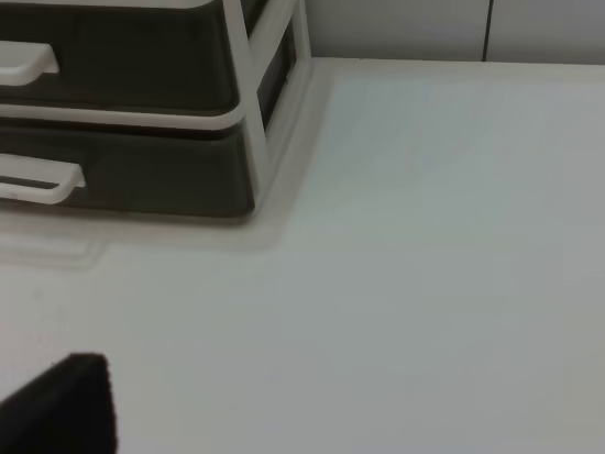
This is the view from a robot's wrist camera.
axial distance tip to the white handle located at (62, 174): 0.337 m
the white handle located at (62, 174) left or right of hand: left
